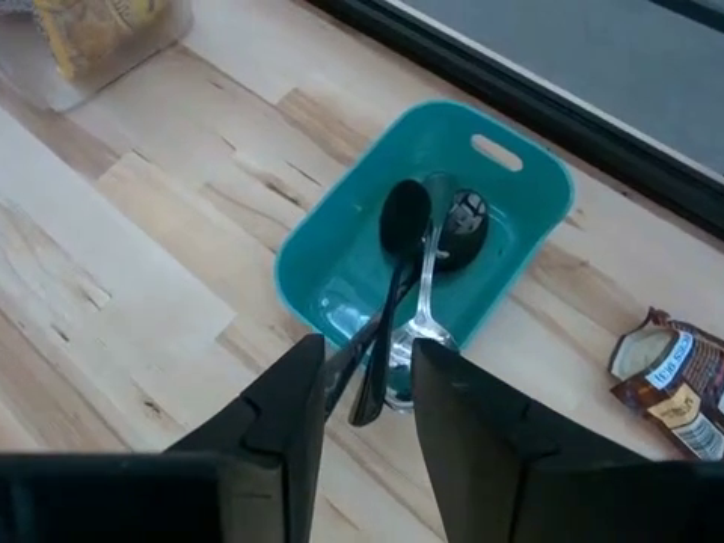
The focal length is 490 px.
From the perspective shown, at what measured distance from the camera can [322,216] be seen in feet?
0.861

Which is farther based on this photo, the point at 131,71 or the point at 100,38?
the point at 131,71

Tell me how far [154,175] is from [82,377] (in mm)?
144

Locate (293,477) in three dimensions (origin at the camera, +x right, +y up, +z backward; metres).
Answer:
(-0.009, -0.027, -0.063)

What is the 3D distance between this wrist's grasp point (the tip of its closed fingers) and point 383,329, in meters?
0.126

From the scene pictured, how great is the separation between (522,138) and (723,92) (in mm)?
1557

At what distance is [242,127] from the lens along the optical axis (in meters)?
0.350

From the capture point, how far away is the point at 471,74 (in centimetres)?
35.0

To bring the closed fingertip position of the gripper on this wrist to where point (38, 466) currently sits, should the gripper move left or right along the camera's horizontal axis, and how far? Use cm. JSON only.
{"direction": "left", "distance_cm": 2.5}

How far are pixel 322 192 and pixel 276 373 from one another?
0.845 feet

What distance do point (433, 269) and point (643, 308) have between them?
128 mm

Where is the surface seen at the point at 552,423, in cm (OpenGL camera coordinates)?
(2.6, -2.1, -6.8)

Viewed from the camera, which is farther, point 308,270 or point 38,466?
point 308,270

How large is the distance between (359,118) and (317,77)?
0.164 ft

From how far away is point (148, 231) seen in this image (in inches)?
12.49

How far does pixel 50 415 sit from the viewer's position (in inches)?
10.66

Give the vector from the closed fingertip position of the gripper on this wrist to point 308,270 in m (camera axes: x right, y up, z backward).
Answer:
(-0.033, 0.020, -0.163)

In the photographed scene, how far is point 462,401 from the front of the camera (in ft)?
0.246

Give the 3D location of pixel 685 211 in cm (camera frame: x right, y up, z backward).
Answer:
(20.2, 3.7, -32.2)

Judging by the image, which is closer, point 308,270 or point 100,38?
point 308,270

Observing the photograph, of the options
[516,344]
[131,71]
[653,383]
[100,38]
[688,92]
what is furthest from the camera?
[688,92]

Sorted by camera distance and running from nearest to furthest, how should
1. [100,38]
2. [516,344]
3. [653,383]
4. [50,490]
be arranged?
[50,490] → [653,383] → [516,344] → [100,38]

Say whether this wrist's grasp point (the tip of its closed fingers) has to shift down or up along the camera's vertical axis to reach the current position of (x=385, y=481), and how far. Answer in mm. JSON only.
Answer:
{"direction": "down", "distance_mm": 93}

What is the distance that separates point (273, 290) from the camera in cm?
30.2

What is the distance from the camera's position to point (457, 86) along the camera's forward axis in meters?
0.364

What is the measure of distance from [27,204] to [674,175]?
42.9 centimetres

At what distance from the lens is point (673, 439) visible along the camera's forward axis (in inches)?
10.49
